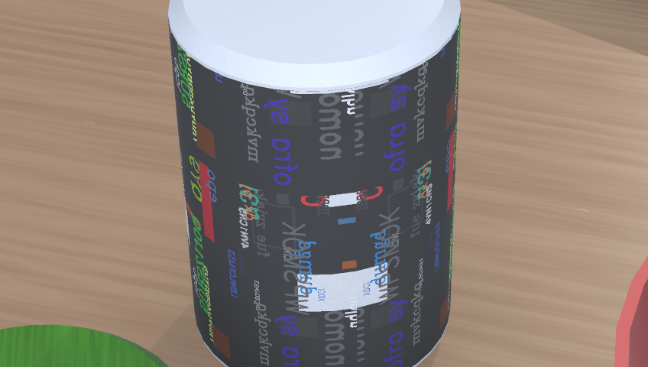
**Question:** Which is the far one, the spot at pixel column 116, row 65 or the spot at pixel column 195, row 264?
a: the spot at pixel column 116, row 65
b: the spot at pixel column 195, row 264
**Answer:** a

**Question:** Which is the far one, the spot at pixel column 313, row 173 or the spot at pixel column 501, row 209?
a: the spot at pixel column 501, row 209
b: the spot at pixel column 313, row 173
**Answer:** a

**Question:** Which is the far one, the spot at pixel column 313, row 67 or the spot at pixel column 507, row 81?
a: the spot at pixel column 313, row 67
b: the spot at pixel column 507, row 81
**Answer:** b

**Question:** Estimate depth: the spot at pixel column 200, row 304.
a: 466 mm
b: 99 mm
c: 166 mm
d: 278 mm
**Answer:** a

